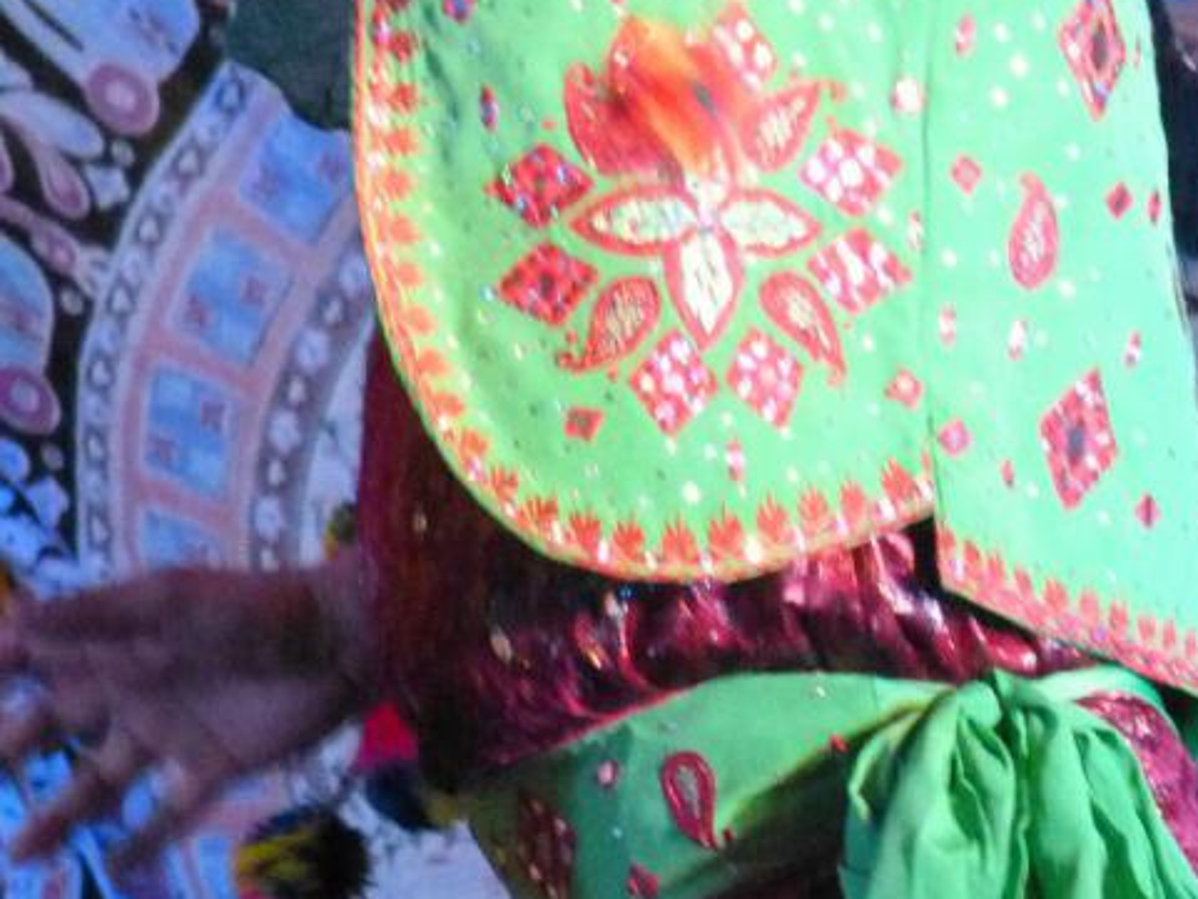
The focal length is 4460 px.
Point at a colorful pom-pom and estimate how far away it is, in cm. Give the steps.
Pixel: (300, 870)
Edges: (237, 897), (362, 837)
Size in the image = √((362 - 237)² + (897 - 837)²) = 139 px
Actual size ≈ 7.4 cm
Distance = focal length × actual size / size in the image = 4460 × 7.4 / 139 = 237.4 cm
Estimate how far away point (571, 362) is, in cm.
179.6
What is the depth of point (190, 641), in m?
1.93
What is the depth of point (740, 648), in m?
1.81
